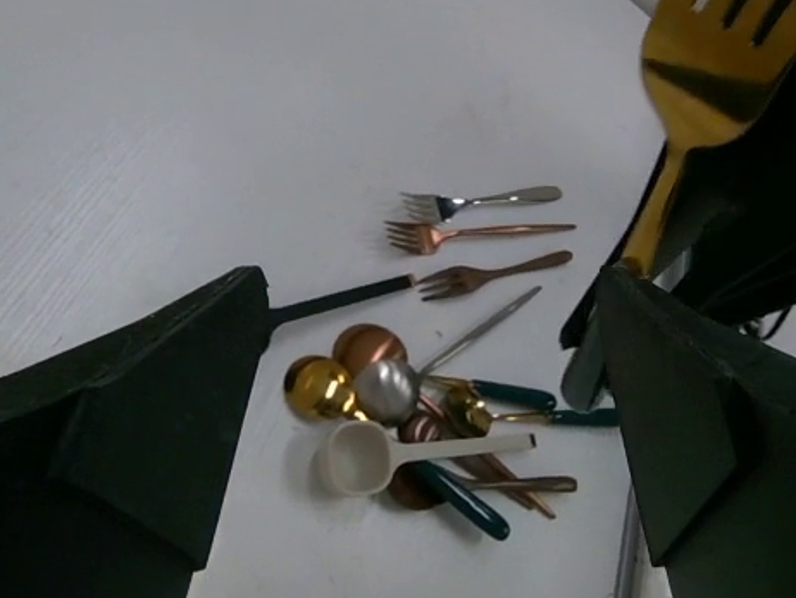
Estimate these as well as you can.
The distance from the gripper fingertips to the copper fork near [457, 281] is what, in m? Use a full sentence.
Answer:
Measured at the fingertips, my distance to the copper fork near [457, 281] is 0.390 meters.
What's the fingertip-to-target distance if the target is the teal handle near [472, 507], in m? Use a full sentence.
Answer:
The teal handle near [472, 507] lies roughly 0.350 meters from the fingertips.
